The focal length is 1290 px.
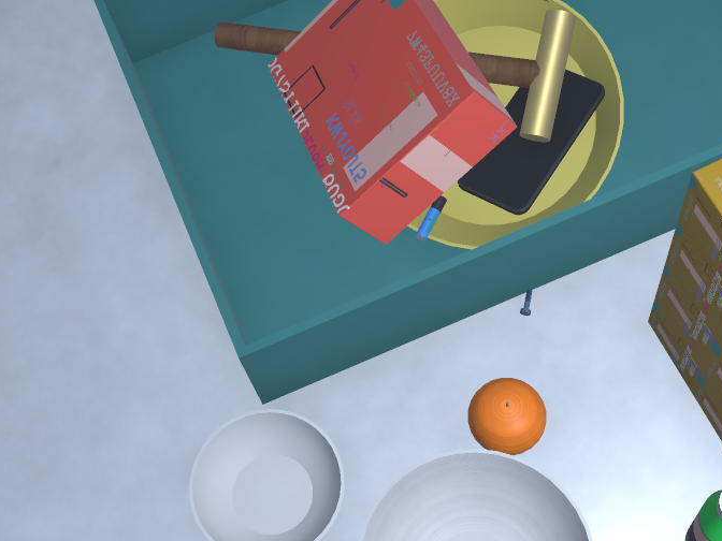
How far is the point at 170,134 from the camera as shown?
126.4 centimetres

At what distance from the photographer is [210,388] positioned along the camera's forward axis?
1156 millimetres

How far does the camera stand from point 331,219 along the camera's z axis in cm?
121.0

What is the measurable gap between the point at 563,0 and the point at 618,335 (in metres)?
0.355

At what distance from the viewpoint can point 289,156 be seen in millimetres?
1242

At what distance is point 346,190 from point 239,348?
0.154 meters

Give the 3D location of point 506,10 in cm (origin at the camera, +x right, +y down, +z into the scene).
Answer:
(13.2, -23.7, 118.0)

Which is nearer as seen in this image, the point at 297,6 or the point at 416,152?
the point at 416,152

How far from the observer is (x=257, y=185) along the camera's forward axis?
123.2 cm

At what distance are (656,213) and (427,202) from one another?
0.213 meters

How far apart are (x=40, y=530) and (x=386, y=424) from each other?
315mm

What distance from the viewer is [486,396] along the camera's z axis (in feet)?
3.515

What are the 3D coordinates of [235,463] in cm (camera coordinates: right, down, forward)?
(-10.8, 16.7, 111.6)

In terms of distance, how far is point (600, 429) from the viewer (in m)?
1.108

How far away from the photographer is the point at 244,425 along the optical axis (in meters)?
1.109

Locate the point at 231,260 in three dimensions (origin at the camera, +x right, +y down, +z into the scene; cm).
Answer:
(-12.1, -1.0, 120.2)

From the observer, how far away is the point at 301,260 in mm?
1195

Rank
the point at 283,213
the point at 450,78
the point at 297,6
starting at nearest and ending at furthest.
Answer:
the point at 450,78
the point at 283,213
the point at 297,6

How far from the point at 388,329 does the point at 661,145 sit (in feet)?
1.053

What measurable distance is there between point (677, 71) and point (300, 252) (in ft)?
1.310

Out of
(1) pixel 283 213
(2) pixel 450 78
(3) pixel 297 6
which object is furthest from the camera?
(3) pixel 297 6
